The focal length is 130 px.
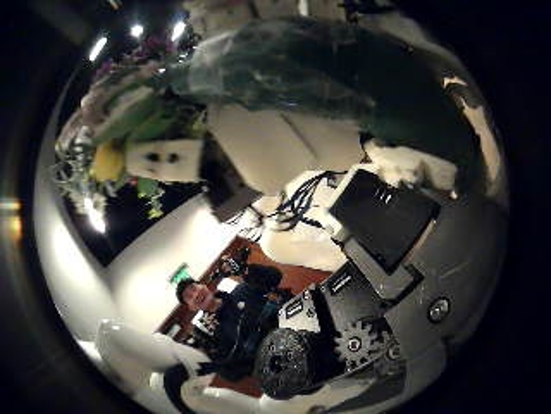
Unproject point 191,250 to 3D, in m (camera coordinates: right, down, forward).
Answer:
(-1.122, 0.658, 1.594)

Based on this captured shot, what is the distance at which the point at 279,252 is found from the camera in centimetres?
39.7

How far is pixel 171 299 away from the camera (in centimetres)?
108.3

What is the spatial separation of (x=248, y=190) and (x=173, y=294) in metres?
1.900

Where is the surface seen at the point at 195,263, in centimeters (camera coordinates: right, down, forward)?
(-98.3, 75.7, 143.9)

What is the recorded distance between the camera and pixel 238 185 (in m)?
0.107

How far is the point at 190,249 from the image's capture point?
5.294 ft

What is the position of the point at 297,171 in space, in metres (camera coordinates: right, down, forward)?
(0.017, -0.022, 0.088)

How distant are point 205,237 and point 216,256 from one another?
0.432m

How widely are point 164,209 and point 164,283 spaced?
1.743m

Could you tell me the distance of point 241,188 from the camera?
0.354 ft

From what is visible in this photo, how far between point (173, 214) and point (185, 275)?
1589 millimetres

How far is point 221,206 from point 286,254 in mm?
334

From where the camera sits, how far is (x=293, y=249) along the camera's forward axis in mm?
383

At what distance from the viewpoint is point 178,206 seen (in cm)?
262.4

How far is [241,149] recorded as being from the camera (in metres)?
0.082

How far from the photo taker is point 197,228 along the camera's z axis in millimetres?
1992

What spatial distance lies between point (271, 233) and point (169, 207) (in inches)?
118.35
